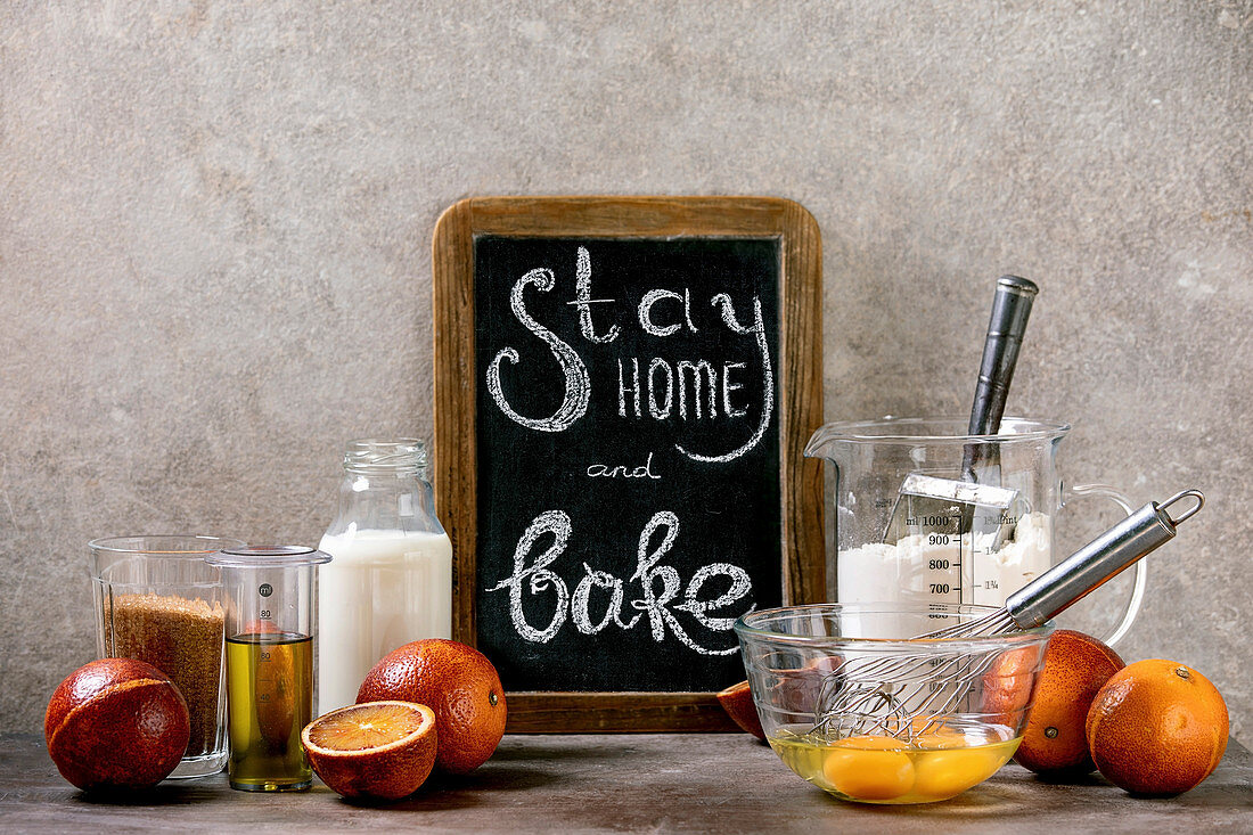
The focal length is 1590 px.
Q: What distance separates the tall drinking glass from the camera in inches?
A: 34.0 inches
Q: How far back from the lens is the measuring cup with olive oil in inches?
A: 32.8 inches
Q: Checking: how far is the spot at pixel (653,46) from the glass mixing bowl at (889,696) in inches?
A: 16.9 inches
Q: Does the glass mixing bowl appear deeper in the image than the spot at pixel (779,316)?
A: nope
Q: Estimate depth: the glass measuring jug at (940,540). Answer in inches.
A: 34.2 inches
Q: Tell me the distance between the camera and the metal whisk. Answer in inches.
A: 31.7 inches
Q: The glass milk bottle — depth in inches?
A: 35.3 inches
